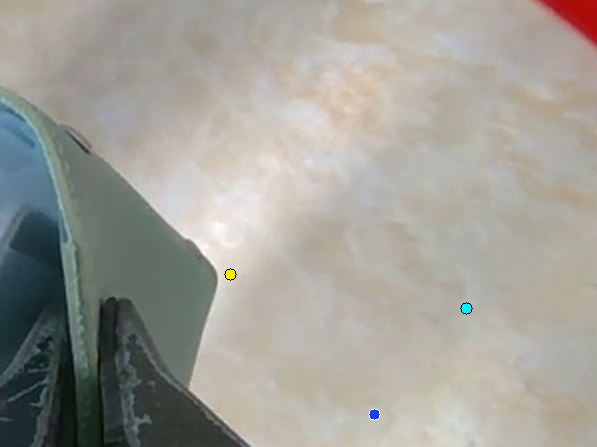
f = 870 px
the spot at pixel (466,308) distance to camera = 462 millimetres
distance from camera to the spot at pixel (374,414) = 473 millimetres
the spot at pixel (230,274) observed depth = 514 millimetres
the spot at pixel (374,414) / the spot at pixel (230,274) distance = 113 millimetres
